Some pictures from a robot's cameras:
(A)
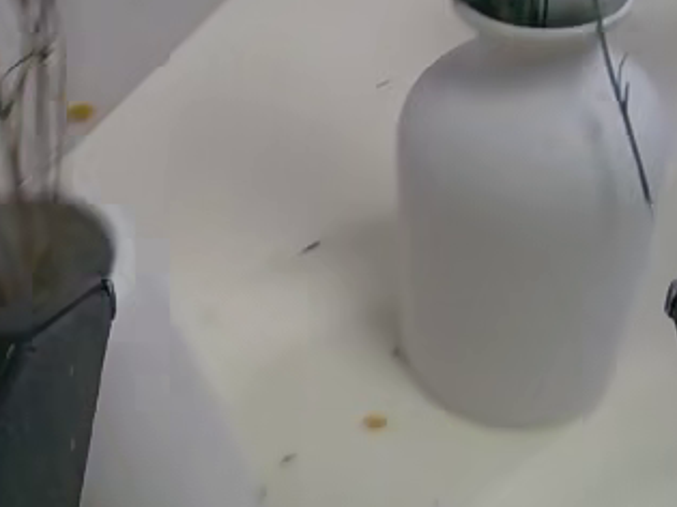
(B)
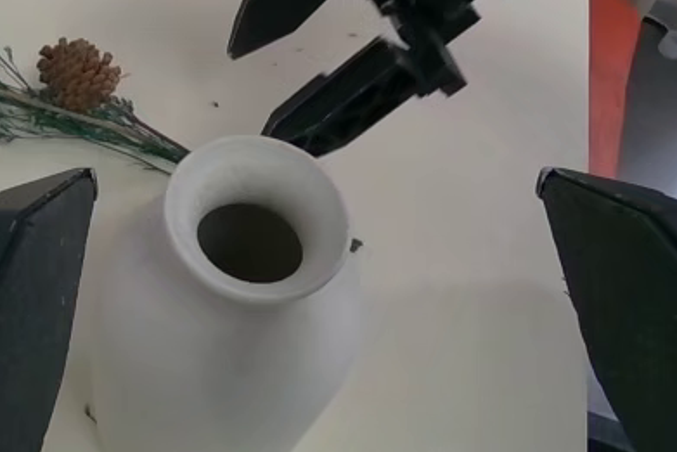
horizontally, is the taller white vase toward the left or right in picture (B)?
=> left
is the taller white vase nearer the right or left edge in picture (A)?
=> right
